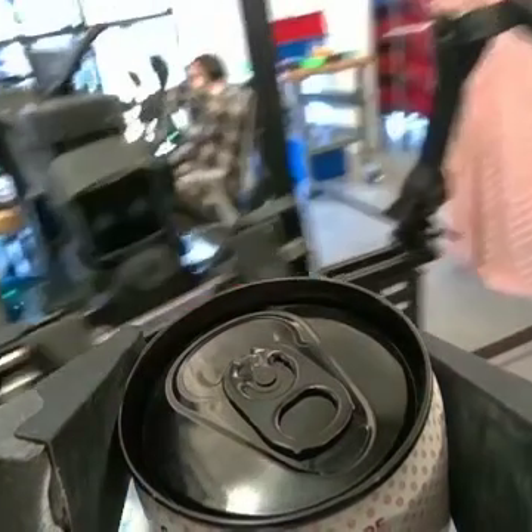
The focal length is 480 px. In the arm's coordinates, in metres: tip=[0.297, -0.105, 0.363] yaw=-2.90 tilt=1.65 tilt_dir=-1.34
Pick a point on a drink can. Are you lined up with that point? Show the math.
Drink can: pixel (278, 390)
Going straight down, the gripper lands at: (274, 354)
Offset right in the image ≈ -0.001 m
Offset up in the image ≈ -0.025 m
Image right, in the arm's axes = (cos(yaw), sin(yaw)) = (cos(-2.90), sin(-2.90)) = (-0.971, -0.239)
Image up, in the arm's axes = (-sin(yaw), cos(yaw)) = (0.239, -0.971)
Move = offset right · image right + offset up · image up = -0.001 · (-0.971, -0.239) + (-0.025) · (0.239, -0.971) = (-0.005, 0.025) m
Goal = tip + move = (0.297, -0.105) + (-0.005, 0.025) = (0.292, -0.080) m
Distance to move = √((-0.005)² + 0.025²) = 0.025 m
Lined up (within 0.02 m)? 0.025 ≥ 0.02, so no
